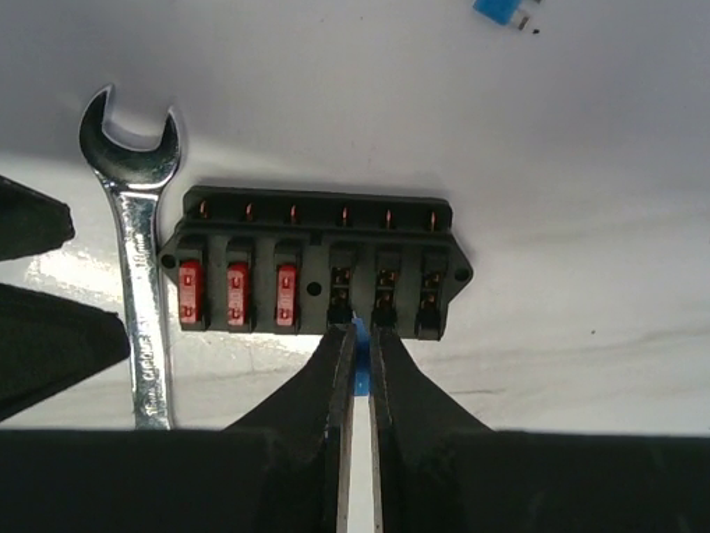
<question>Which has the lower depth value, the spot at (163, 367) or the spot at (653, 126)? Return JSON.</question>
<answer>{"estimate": "spot at (653, 126)"}</answer>
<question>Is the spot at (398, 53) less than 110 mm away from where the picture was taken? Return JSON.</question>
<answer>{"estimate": false}</answer>
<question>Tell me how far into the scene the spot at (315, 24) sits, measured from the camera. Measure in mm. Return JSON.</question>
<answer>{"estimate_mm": 180}</answer>
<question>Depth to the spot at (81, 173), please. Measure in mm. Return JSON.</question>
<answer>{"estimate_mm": 197}</answer>
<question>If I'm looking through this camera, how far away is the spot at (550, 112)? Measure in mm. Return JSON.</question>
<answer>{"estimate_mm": 190}</answer>
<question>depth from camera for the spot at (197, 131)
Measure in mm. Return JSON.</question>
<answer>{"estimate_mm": 192}</answer>
